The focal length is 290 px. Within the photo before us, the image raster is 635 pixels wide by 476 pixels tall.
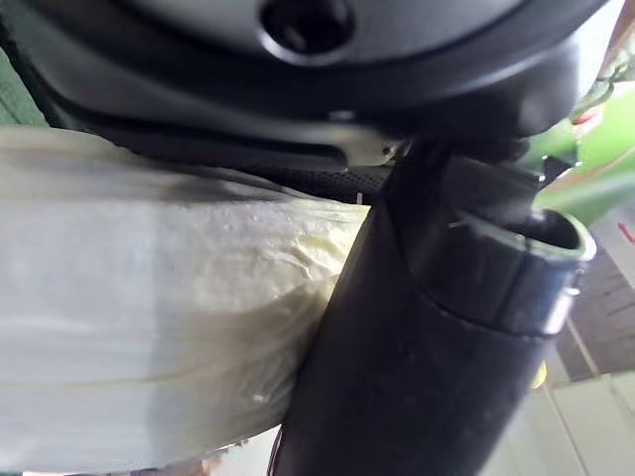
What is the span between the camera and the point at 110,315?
2.57 inches

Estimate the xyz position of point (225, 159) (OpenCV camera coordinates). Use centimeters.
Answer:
(-2.3, -2.1, 6.5)

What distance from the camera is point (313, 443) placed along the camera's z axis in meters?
0.065

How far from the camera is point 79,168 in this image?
0.221 ft

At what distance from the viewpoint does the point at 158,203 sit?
6.9 cm

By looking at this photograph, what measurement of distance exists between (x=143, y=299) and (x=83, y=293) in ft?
0.038

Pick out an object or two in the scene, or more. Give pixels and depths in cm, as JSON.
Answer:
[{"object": "pale cabbage", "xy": [150, 328], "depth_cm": 6.7}]

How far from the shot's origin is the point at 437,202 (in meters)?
0.048

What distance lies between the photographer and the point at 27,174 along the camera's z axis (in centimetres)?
6.4

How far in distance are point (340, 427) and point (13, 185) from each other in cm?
8.6

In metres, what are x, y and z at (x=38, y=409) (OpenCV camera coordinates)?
(-0.062, 0.033, 0.061)

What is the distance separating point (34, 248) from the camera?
0.201 ft

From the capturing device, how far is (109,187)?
68 mm

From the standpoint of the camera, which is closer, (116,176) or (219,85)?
(219,85)

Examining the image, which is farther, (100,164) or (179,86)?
(100,164)

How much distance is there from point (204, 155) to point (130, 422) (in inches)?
2.44
